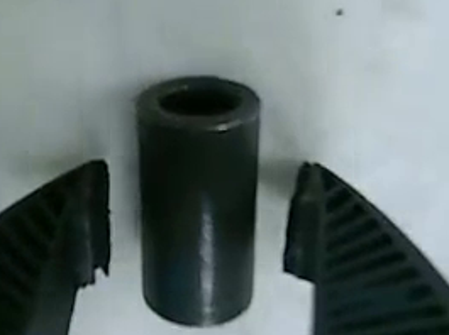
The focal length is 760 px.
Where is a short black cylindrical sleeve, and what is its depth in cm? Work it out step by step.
Pixel: (199, 161)
Opposite edges: (198, 76), (198, 325)
Size in the image = 325 − 76 = 249 px
Real size ≈ 3.8 cm
Depth = focal length × real size ÷ size in the image = 760 × 3.8 ÷ 249 = 11.6 cm
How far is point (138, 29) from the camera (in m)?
0.117
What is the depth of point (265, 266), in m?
0.132
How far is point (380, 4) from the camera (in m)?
0.115
